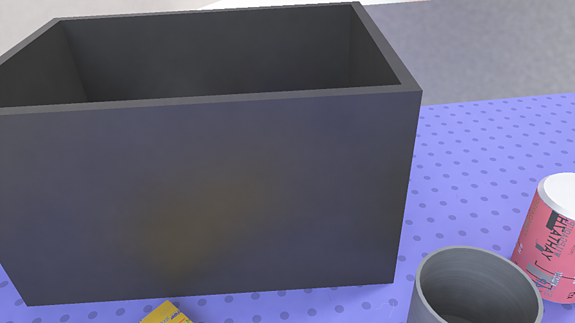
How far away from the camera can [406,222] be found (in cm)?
51.8

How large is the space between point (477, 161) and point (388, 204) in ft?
0.986

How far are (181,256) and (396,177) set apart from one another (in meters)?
0.215

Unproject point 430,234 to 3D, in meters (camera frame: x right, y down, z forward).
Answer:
(0.168, 0.086, 0.499)

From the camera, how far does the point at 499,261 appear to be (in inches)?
13.62

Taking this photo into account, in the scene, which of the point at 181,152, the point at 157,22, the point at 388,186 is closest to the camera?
the point at 181,152

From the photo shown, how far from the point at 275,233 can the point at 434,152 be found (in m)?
0.344

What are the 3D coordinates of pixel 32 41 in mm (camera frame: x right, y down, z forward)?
(-273, -128, 455)

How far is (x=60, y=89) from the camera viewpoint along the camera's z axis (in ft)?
1.663

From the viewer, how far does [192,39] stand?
537mm

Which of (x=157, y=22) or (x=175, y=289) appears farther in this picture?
(x=157, y=22)

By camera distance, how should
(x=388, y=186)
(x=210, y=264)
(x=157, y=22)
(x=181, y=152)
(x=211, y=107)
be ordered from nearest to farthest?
(x=211, y=107), (x=181, y=152), (x=388, y=186), (x=210, y=264), (x=157, y=22)

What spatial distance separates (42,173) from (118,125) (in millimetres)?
83

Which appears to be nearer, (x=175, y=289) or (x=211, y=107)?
(x=211, y=107)

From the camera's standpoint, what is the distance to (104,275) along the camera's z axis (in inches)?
16.43

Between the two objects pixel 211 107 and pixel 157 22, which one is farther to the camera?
pixel 157 22

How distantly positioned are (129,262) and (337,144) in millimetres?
231

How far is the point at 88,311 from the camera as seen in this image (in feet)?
1.415

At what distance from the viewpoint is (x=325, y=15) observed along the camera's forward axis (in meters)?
0.527

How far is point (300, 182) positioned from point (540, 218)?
224 mm

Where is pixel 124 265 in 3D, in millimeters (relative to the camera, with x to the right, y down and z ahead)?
(-158, 101, 411)

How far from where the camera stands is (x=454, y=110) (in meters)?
0.742

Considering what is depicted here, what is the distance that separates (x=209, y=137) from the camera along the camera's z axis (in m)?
0.333
